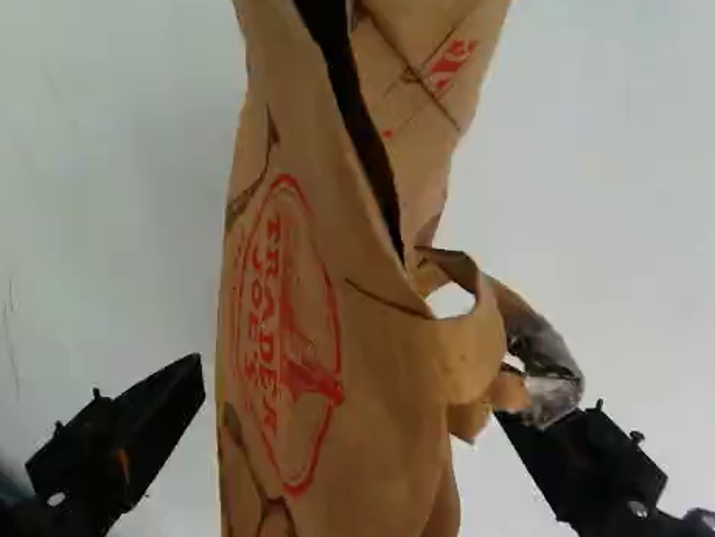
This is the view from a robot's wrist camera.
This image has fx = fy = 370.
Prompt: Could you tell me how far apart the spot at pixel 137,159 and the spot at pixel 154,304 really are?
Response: 14.6 cm

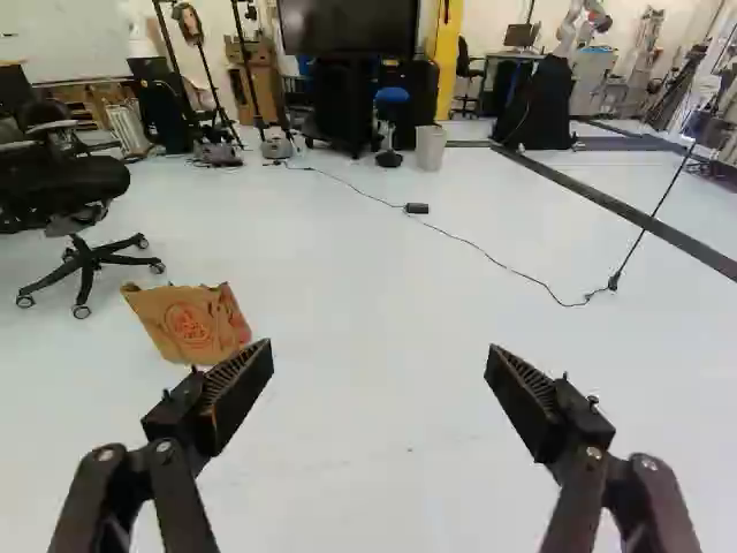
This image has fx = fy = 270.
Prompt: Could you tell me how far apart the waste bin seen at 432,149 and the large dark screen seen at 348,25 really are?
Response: 134.8 cm

